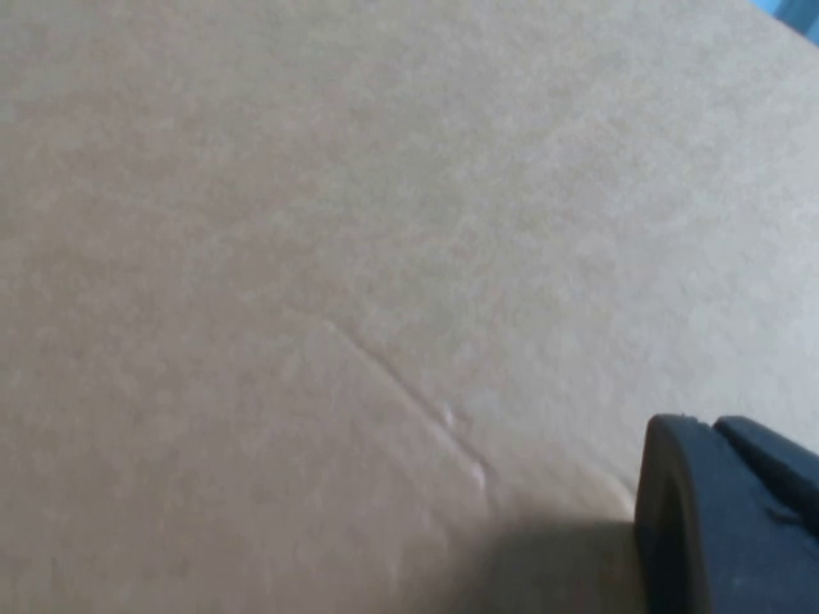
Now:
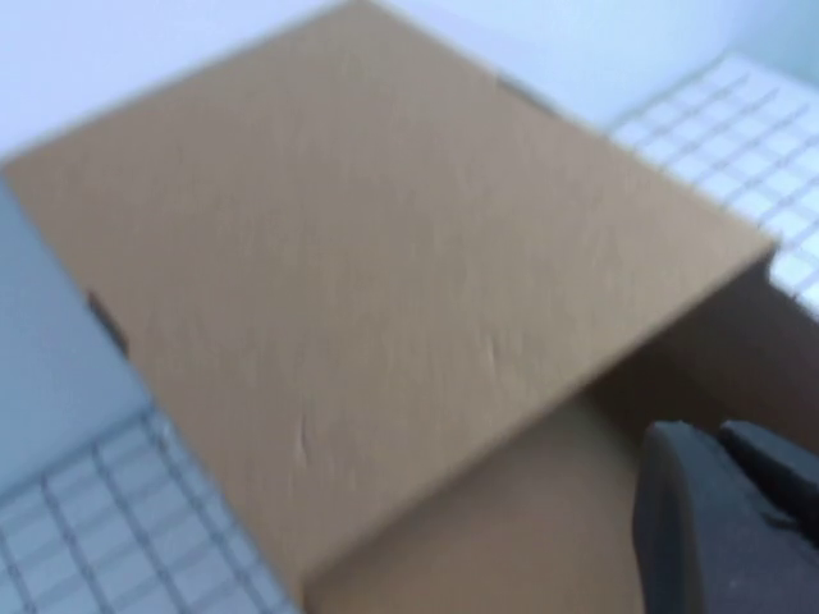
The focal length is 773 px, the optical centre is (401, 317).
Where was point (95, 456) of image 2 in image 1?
out of view
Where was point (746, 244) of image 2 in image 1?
out of view
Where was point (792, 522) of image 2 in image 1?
on the gripper
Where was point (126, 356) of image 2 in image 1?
out of view
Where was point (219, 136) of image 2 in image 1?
out of view
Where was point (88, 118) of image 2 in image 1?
out of view
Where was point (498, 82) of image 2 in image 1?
out of view
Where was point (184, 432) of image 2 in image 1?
out of view
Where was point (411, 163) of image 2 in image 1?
out of view
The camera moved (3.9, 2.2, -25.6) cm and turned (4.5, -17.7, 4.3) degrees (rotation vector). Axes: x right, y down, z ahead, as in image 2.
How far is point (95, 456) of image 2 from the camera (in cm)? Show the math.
In image 1: out of view, so can't triangulate
Depth by eye ≈ 66.4 cm
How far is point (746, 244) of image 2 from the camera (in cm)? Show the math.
In image 1: out of view, so can't triangulate
Depth by eye ≈ 36.2 cm
